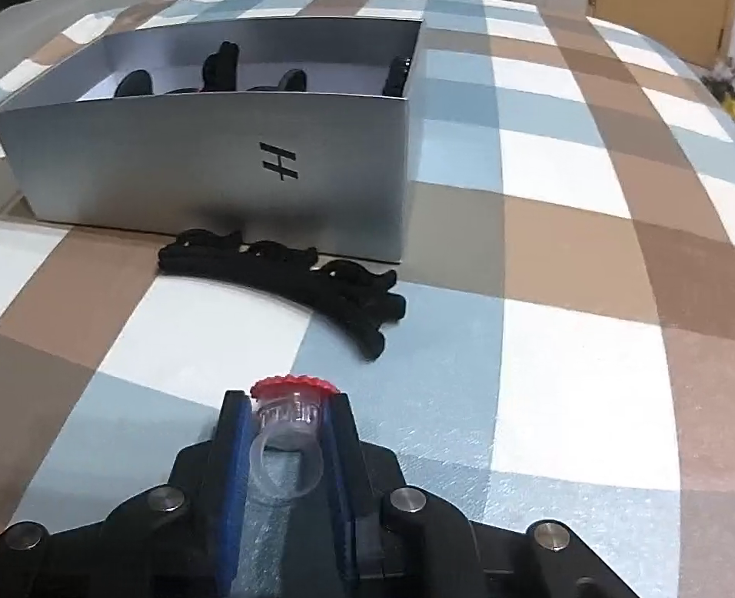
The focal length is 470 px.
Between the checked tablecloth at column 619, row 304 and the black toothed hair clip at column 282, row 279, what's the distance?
12.6 cm.
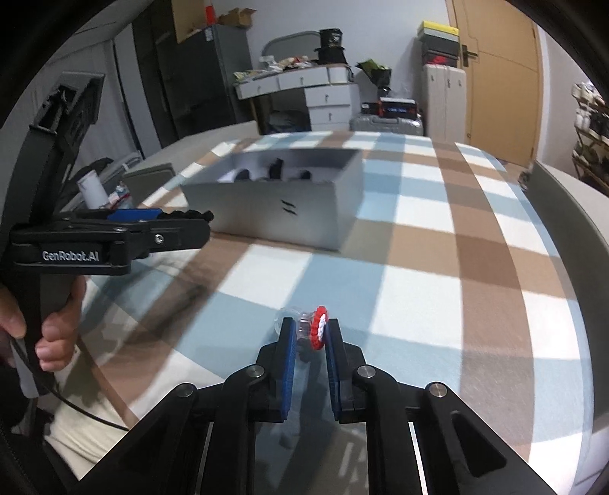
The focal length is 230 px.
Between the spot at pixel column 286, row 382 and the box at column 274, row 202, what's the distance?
15.1 cm.
